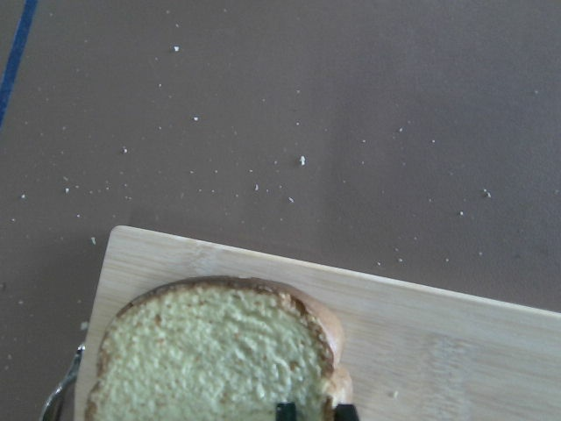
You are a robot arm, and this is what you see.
For pixel x=536, y=228 versus pixel x=330, y=45, closer to the camera is pixel x=536, y=228.
In this image, the depth of pixel x=72, y=247 is roughly 23 centimeters.
Given pixel x=521, y=26 and pixel x=485, y=385, the farther one from the lens is pixel x=521, y=26.
The distance from the camera to pixel x=337, y=260 is 19 centimeters.
In this image, the depth of pixel x=372, y=231 is roughly 19 centimeters.
Going straight from pixel x=485, y=385 to pixel x=372, y=231 covers 8 centimeters.
